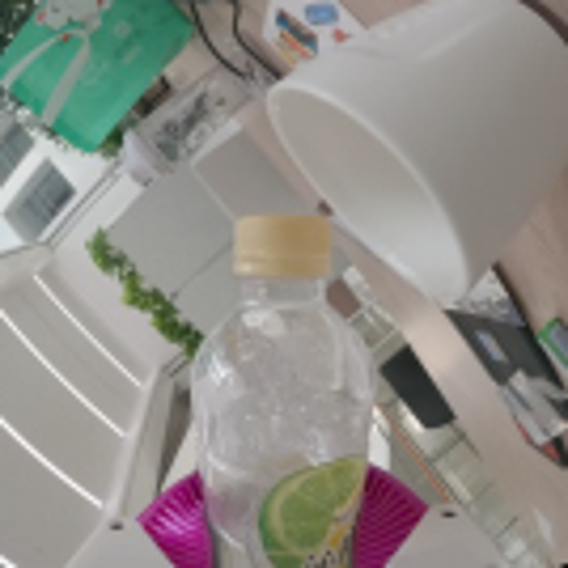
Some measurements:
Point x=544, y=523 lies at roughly 68 cm from the camera.
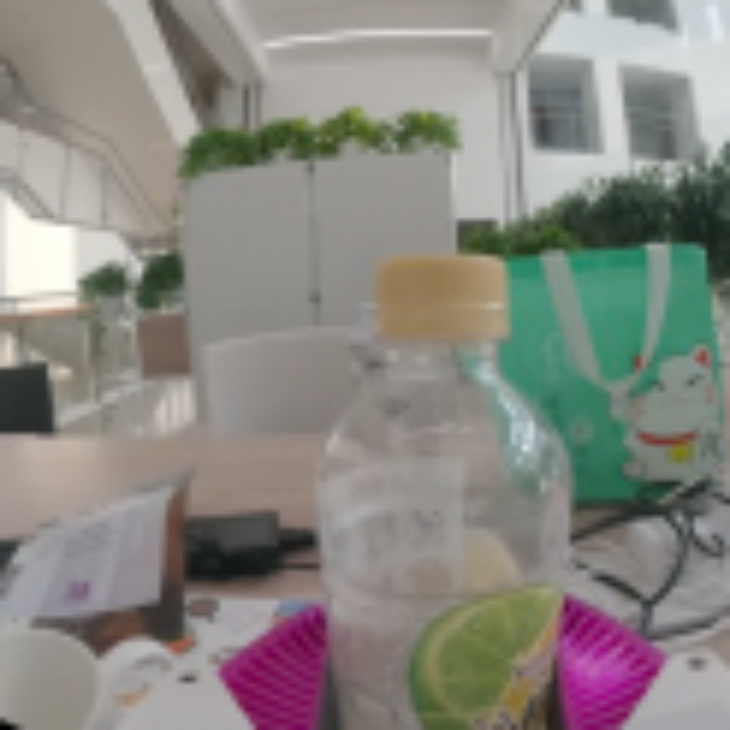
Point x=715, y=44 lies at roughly 448 cm from the camera.
